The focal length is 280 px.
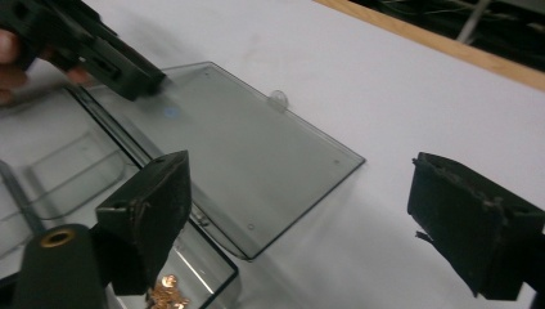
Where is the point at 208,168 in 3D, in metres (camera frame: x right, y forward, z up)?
(-0.047, 0.208, -0.010)

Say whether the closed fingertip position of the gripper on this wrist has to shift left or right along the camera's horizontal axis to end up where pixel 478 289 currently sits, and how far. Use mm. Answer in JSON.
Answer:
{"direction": "right", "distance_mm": 42}

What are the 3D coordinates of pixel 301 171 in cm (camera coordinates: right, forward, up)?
(2.2, 20.7, -1.3)

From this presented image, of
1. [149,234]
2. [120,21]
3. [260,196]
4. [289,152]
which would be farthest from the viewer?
[120,21]

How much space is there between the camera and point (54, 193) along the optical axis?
0.191 m

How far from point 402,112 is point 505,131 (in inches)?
3.34

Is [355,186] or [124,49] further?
[124,49]

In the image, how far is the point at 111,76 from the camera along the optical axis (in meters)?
0.192

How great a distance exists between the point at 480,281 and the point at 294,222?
121 millimetres

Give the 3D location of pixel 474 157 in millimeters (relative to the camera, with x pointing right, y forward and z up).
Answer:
(160, 218, -3)

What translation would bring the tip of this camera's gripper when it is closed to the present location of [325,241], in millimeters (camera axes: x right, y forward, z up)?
(25, 63, -48)

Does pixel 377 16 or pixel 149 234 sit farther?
pixel 377 16

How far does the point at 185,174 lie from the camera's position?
3.45 inches

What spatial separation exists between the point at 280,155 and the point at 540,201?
0.609ft

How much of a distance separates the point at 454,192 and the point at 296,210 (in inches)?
4.79

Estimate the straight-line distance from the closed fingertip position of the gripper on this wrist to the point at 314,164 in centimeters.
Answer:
10.2

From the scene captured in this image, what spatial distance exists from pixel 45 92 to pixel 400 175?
0.320m

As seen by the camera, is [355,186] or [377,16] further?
[377,16]

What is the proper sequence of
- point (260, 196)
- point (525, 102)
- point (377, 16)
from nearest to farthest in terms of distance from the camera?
point (260, 196)
point (525, 102)
point (377, 16)

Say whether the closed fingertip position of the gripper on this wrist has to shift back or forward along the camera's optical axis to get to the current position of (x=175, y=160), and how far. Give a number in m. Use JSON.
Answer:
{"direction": "back", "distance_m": 0.027}

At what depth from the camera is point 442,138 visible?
0.230 m

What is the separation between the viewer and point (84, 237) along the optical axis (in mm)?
61

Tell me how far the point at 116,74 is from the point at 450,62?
0.320 m

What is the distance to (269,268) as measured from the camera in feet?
0.541

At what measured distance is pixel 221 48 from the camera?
0.308m

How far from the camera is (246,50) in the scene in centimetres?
30.5

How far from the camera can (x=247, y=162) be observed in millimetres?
212
